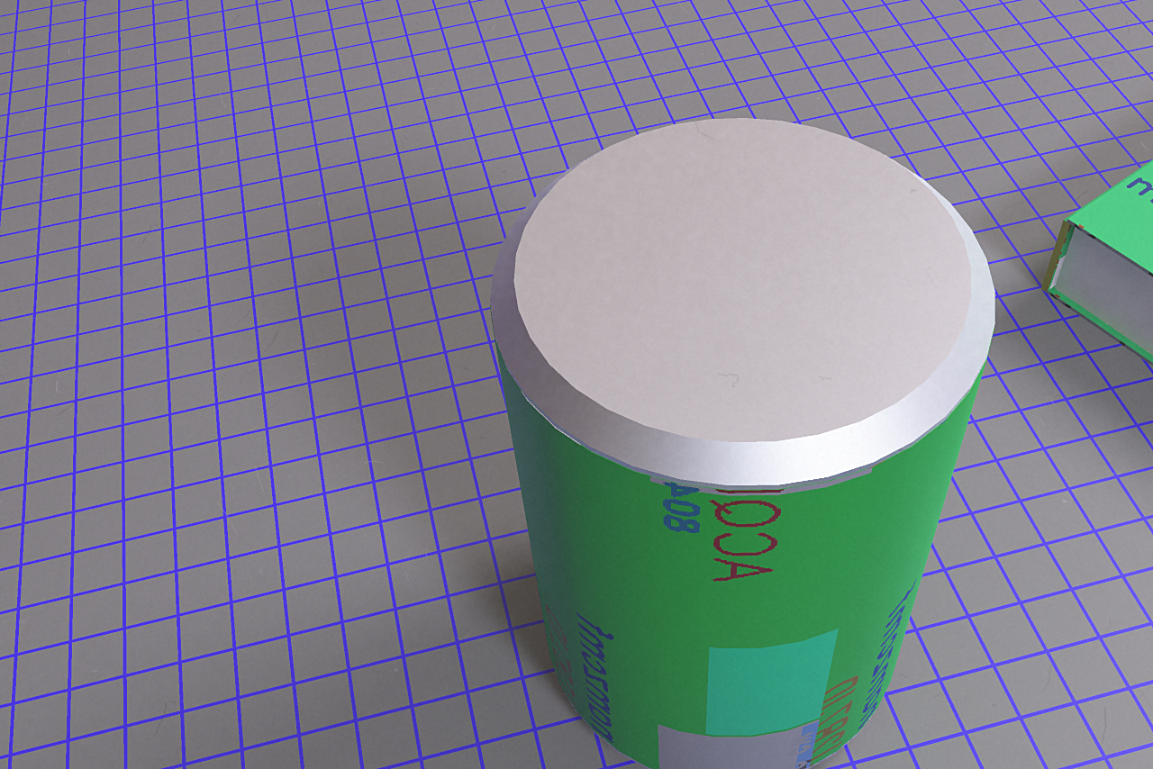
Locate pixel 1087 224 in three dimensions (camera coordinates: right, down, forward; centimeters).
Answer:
(12.4, -3.9, 29.8)

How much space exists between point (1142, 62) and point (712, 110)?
13.3 cm

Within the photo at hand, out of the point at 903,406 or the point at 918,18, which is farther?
the point at 918,18

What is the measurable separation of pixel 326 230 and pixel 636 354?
8.00 inches

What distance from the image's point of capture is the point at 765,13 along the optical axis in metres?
0.405

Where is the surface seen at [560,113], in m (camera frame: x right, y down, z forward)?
(-0.005, -0.084, 0.379)

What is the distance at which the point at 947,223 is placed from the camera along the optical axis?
0.595ft

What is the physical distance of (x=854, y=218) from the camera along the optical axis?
183mm

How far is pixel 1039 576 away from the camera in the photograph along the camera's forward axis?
267 millimetres

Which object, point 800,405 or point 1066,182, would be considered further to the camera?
point 1066,182

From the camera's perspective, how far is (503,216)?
1.150ft

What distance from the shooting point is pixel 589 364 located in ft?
0.553

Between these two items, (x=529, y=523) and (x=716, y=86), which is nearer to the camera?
(x=529, y=523)

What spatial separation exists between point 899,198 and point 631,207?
0.133 feet

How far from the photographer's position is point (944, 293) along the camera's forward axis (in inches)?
6.80

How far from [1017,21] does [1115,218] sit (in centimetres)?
12.2

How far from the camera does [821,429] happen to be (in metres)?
0.159
